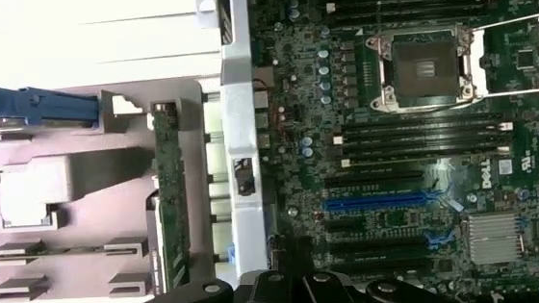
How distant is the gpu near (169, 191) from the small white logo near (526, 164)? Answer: Around 31.8cm, point to point.
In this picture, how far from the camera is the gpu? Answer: Depth: 30.7cm.
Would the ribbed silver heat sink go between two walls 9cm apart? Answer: yes
